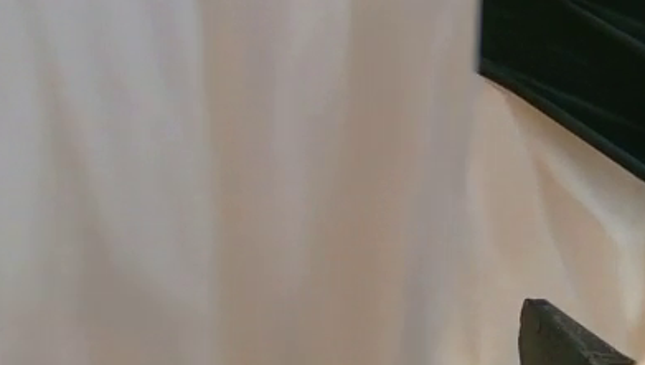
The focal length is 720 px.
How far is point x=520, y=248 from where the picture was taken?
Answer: Somewhere near 25.8 centimetres.
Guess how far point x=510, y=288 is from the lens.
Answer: About 25.9 centimetres from the camera.
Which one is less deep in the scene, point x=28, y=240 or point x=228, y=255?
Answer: Point x=28, y=240.
